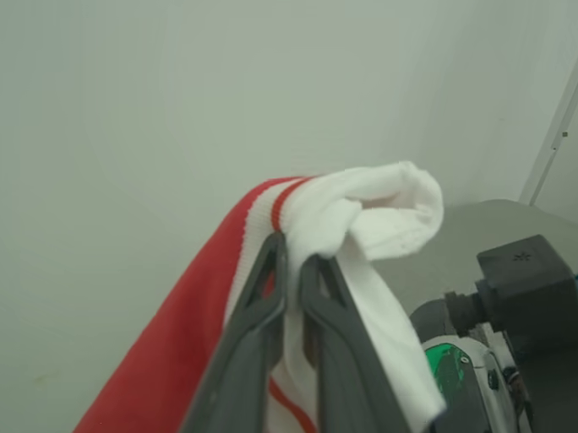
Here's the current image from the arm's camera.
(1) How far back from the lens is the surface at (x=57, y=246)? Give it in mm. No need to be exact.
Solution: About 474mm
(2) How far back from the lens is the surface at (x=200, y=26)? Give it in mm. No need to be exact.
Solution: About 482mm
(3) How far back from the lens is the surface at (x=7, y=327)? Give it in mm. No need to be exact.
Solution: About 469mm
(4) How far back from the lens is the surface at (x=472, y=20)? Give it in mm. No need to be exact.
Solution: About 872mm
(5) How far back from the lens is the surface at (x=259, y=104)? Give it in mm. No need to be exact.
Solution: About 589mm
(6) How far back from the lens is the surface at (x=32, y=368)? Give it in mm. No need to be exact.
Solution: About 513mm
